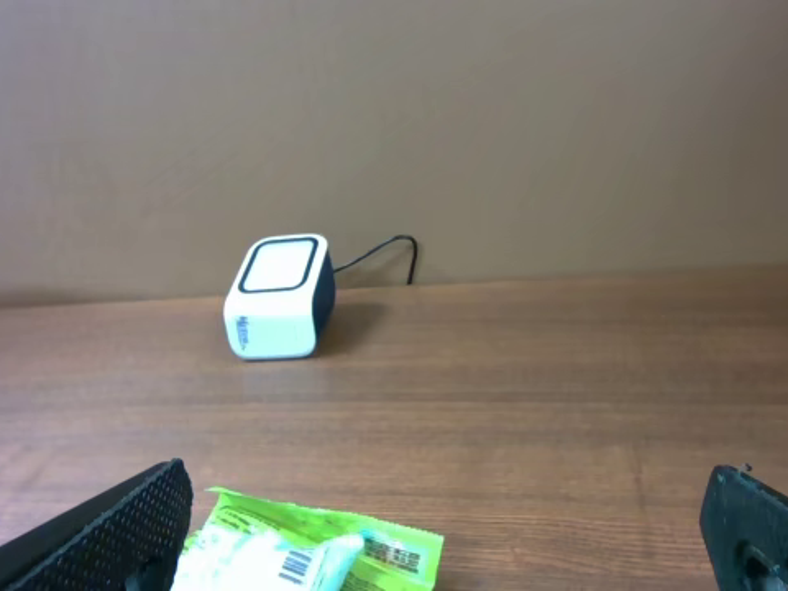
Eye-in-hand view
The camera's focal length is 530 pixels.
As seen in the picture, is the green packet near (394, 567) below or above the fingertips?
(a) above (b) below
b
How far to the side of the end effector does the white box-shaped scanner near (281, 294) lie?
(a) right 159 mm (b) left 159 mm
b
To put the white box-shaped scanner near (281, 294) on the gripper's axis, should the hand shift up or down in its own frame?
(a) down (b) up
a
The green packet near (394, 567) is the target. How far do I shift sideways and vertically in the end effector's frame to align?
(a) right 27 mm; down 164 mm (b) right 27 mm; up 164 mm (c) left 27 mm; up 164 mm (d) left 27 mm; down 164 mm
d
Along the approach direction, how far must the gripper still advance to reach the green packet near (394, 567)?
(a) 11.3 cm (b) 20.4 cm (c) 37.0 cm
a
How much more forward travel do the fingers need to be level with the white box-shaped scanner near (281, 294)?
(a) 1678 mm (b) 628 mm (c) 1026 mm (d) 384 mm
d
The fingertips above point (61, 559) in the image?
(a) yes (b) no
a
